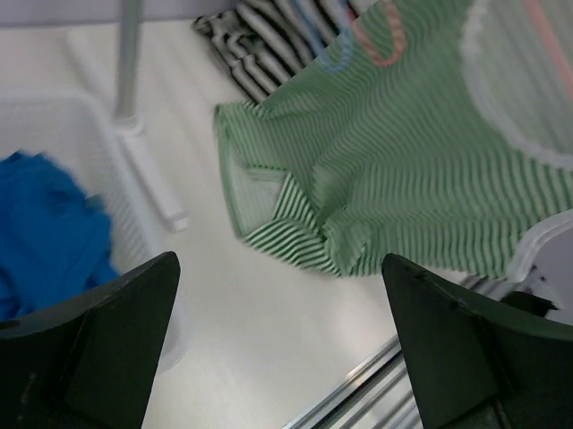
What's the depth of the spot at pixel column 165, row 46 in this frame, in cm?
around 62.9 centimeters
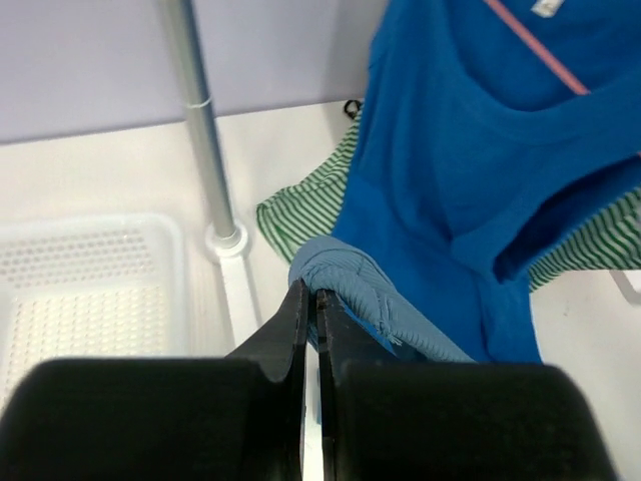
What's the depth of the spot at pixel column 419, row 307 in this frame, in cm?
around 47.4 centimeters
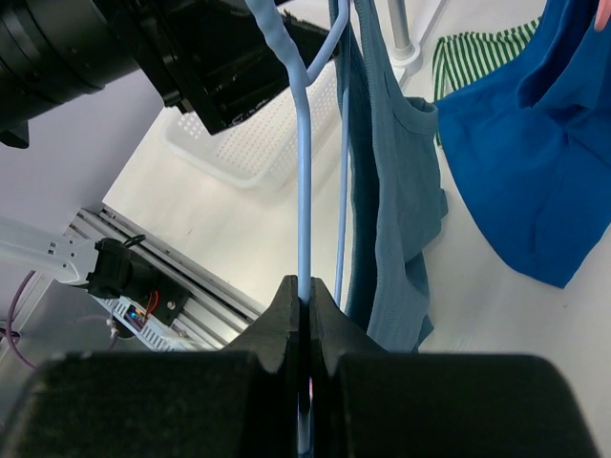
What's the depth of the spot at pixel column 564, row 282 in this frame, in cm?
around 44.0 centimeters
